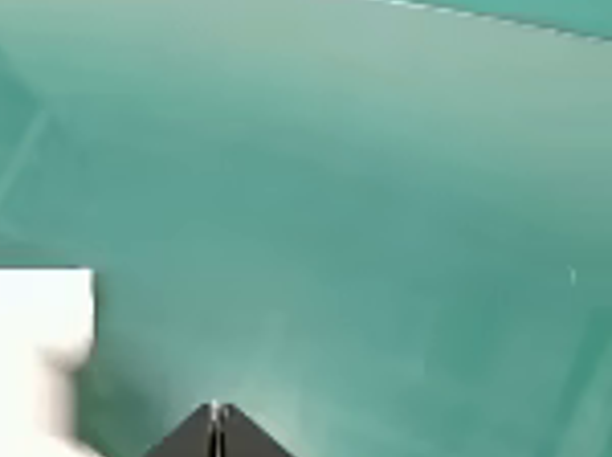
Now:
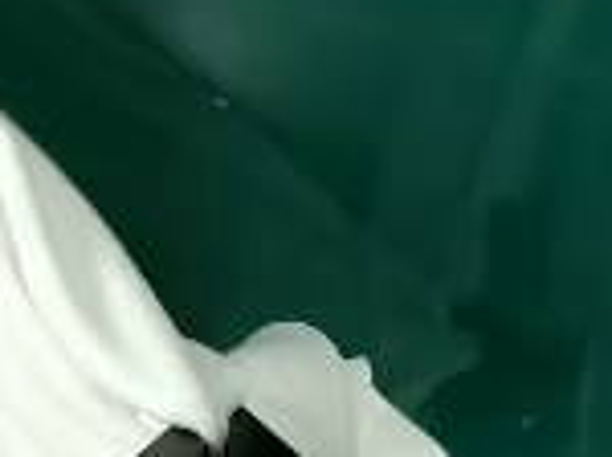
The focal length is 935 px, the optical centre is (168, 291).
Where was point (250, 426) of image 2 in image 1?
on the gripper
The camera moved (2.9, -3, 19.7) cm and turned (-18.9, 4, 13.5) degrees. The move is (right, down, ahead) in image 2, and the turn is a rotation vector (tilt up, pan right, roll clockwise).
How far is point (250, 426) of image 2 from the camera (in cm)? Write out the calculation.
Same point in image 1: it moves with the camera, so can't triangulate
Depth by eye ≈ 15.2 cm
